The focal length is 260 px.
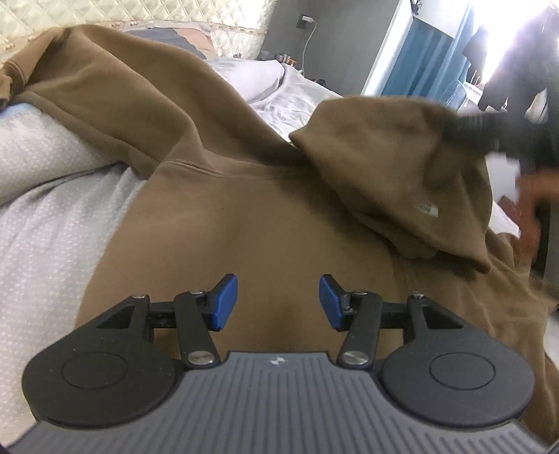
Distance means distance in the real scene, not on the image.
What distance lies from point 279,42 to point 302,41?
21.8cm

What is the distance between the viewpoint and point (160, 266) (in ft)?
0.473

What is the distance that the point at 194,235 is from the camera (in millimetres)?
171

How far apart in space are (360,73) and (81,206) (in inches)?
56.60

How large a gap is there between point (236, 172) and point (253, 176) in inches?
0.66

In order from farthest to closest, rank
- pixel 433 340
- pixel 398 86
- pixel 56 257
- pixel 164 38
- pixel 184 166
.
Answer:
1. pixel 398 86
2. pixel 164 38
3. pixel 184 166
4. pixel 56 257
5. pixel 433 340

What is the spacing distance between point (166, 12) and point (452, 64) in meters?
2.036

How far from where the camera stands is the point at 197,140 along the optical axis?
234mm

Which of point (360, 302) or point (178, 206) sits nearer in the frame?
point (360, 302)

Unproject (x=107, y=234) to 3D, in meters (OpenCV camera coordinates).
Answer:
(-0.143, 0.011, 0.182)

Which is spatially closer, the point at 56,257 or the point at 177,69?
the point at 56,257

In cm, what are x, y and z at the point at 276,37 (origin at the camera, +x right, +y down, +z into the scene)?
(-2.3, -89.2, 105.6)

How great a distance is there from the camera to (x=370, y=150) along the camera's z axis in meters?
0.233

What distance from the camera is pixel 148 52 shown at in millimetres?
233

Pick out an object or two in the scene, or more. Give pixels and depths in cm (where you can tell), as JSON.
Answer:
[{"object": "large brown hoodie", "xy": [252, 217], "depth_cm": 20.9}, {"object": "light grey sheet", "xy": [49, 244]}]

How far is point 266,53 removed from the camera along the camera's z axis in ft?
3.515

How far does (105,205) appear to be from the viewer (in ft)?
0.677

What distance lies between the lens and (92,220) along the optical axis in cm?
18.8
